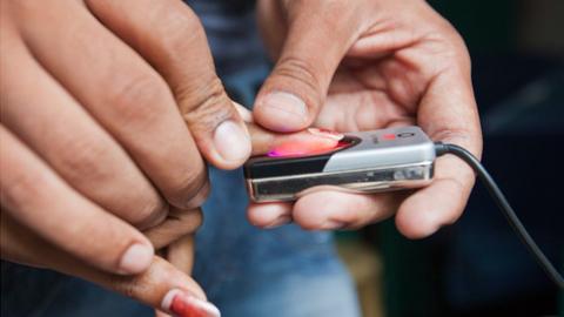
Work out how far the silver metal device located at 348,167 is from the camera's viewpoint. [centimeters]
31.3
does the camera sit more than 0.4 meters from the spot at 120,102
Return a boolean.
false
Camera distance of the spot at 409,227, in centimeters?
30.8
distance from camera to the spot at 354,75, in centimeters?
38.9
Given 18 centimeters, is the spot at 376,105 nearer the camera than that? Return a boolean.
false
